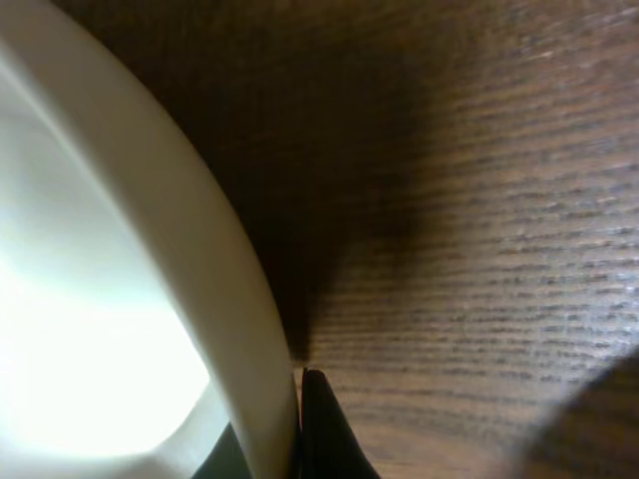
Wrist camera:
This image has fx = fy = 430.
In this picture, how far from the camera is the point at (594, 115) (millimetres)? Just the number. 71
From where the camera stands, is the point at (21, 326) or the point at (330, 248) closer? point at (330, 248)
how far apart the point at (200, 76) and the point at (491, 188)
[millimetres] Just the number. 60
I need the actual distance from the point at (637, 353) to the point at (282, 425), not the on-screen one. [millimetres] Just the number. 65
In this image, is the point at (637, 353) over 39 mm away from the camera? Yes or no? Yes
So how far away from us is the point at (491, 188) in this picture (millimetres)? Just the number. 79
